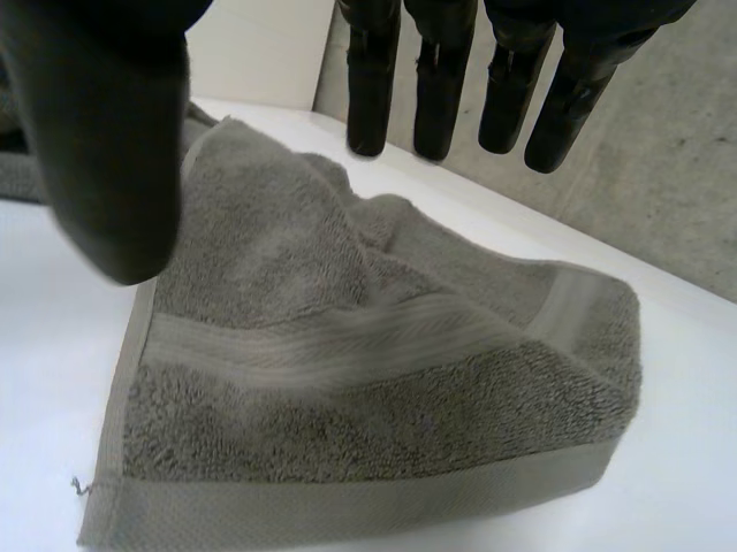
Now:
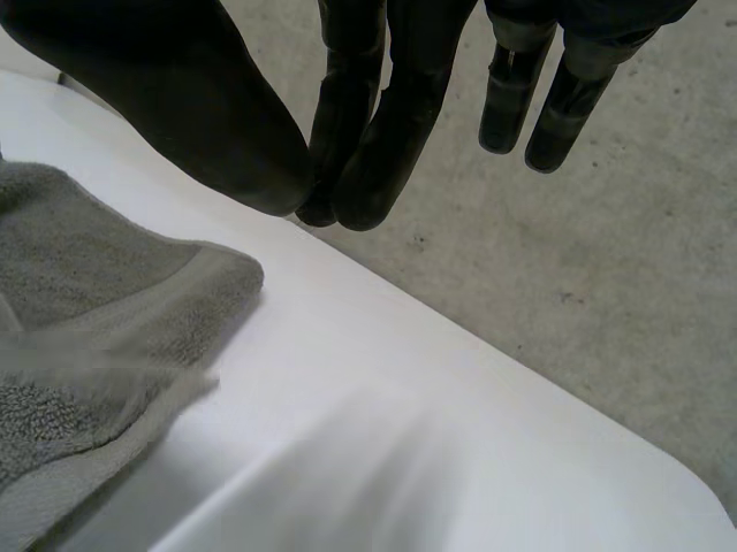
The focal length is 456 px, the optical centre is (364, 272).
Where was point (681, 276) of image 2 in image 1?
out of view
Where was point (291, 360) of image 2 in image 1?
[704, 394]
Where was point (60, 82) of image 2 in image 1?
[313, 109]
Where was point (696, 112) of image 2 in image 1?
out of view
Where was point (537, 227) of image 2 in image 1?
out of view
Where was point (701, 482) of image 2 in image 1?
out of view
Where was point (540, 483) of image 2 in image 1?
out of view
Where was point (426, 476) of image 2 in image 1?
out of view
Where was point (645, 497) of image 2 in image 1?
out of view
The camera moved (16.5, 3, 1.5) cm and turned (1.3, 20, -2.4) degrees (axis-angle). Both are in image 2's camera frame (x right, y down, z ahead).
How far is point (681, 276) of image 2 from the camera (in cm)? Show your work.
Same point in image 1: out of view, so can't triangulate
Depth ≈ 52.1 cm
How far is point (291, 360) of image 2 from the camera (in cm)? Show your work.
Same point in image 1: (704, 394)
Lens distortion: small
Corrected for the turn = (704, 394) rotated by (-1.3, -20, 2.4) degrees = (498, 393)
Shift in x = 498 - 291 = 207 px
Pixels from centre = 498 - 364 = 134 px
Depth = (focal length · move right - pixels from centre · move ahead) / shift = (456 · 16.5 - 134 · 1.5) / 207 = (7524 - 201) / 207 = 7323 / 207 = 35.4 cm
